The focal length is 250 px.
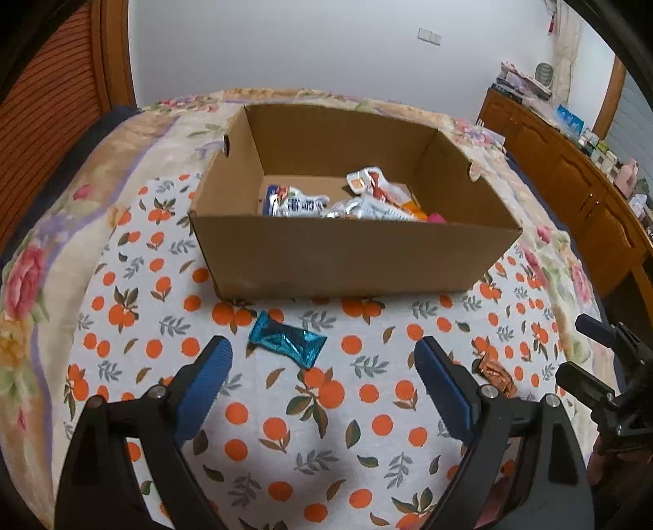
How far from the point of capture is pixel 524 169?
1111 millimetres

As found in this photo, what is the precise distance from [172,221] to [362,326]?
0.290 meters

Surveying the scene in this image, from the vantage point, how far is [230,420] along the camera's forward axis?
0.596 feet

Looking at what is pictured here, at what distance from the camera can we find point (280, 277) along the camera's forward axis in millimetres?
223

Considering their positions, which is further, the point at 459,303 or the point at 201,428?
the point at 459,303

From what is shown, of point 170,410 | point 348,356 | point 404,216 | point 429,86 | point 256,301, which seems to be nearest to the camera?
point 170,410

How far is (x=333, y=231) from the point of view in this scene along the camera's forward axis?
176 millimetres

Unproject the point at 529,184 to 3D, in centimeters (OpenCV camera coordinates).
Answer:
(77.8, -32.8, 67.0)

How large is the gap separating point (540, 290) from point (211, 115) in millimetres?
911

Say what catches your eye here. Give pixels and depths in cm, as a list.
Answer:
- blue candy [287,340]: 21.9 cm
- cardboard box [347,261]: 20.9 cm

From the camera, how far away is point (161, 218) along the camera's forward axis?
0.307m

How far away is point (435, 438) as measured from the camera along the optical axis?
19.0cm

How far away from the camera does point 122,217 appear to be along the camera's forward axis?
0.284 meters

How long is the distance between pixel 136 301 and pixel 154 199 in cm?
18.4

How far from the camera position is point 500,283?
32.1 cm

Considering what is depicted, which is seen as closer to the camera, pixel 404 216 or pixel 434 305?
pixel 434 305

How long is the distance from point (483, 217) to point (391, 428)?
25.6 cm

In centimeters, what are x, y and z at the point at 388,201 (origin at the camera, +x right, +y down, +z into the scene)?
(9.6, -10.4, 35.7)
